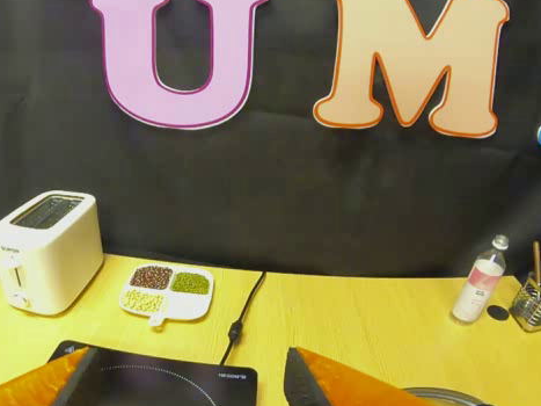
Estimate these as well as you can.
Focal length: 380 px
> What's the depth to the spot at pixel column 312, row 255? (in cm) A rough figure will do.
67 centimetres
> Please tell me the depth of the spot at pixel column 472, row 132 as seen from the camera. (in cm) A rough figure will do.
57 centimetres
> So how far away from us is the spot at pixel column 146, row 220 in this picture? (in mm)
632 millimetres
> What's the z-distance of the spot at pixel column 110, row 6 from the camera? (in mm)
478 millimetres
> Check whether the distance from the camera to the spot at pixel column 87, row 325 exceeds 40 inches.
no
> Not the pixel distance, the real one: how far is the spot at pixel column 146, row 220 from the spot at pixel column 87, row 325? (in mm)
237 millimetres
